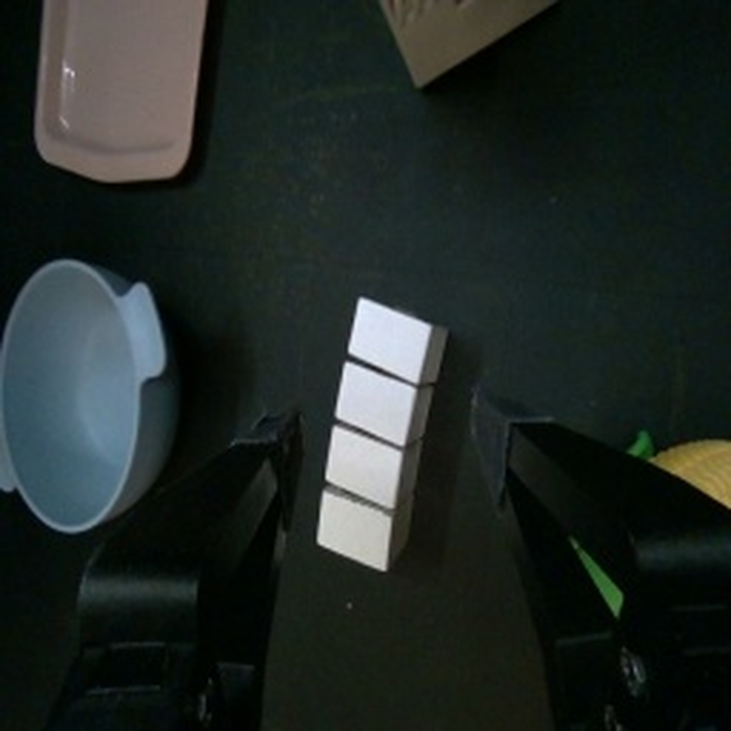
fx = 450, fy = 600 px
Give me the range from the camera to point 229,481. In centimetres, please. In this image, the depth of point 229,481 is roughly 9.6 cm.
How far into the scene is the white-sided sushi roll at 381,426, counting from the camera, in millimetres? In this image, the depth of the white-sided sushi roll at 381,426 is roughly 228 mm.
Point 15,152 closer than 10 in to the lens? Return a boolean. False
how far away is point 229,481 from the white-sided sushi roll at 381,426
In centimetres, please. The real-world distance between the white-sided sushi roll at 381,426 and point 229,481 is approximately 13.7 cm.
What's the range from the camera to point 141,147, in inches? Measured from the camera, point 141,147 is 13.5 in away.
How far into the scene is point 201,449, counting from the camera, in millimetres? Point 201,449 has a depth from the camera of 319 mm.
